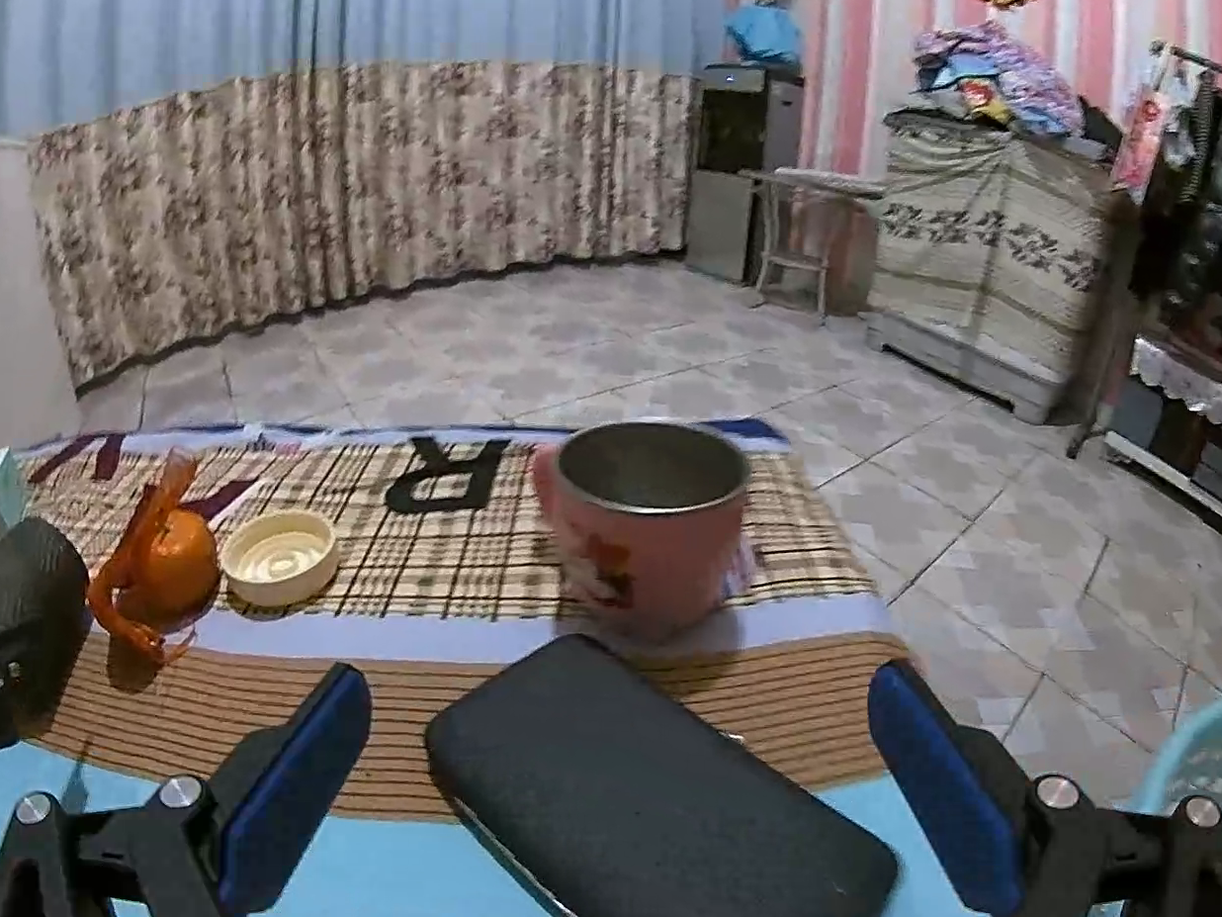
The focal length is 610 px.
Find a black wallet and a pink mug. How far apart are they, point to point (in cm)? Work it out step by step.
Black wallet: pixel (699, 870), depth ≈ 15.1 cm
Pink mug: pixel (644, 521), depth ≈ 20.9 cm
Gap in the image plane ≈ 10.1 cm
Depth gap = 20.9 - 15.1 = 5.8 cm
Total distance = sqrt(gap in the image plane^2 + depth gap^2) = sqrt(10.1^2 + 5.8^2) = 11.6 cm
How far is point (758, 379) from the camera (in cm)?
171.1
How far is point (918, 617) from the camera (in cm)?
92.6
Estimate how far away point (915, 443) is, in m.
1.436
